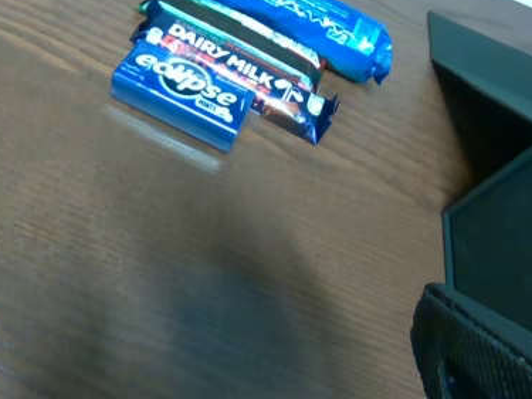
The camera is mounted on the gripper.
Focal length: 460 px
The camera is separated from the shiny blue foil packet at (301, 13) by 12.4 inches.
Lining up the fingers on the shiny blue foil packet at (301, 13) means moving them 2.8 inches to the right and 0.5 inches up.
The gripper's remaining advance to be level with the blue wrapper at (165, 85) is 7.0 inches.
The arm's lateral step to align the jaws with the blue wrapper at (165, 85) is 0.7 inches to the left.
